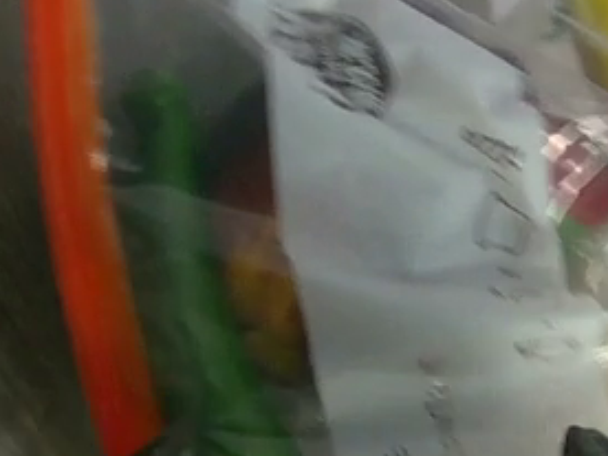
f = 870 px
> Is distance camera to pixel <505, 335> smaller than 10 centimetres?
No
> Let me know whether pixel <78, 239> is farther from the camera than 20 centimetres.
No
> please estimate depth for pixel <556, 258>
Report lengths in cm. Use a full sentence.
Looking through the camera, pixel <556, 258> is about 15.2 centimetres away.
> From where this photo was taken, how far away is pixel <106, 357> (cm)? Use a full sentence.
The estimated depth of pixel <106, 357> from the camera is 14.3 centimetres.
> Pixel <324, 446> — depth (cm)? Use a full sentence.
Pixel <324, 446> is at a depth of 15.1 centimetres.
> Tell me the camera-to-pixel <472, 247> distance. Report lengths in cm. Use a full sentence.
Relative to the camera, pixel <472, 247> sits at a depth of 14.9 centimetres.
